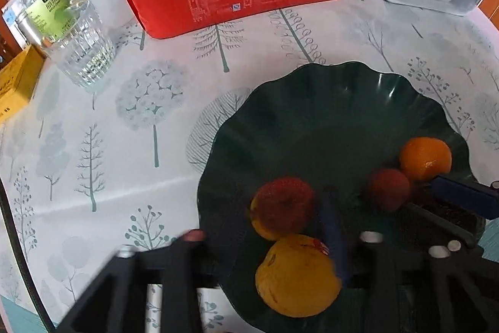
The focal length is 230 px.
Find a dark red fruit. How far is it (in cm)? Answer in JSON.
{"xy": [286, 207], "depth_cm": 10.6}
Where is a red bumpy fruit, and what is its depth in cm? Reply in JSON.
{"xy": [388, 188], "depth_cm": 14.5}
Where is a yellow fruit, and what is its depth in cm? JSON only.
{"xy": [297, 275], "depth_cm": 11.0}
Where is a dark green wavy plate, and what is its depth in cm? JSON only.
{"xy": [318, 112], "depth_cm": 19.7}
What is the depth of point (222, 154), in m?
0.17
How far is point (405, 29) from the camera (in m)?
0.27
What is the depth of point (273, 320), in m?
0.12
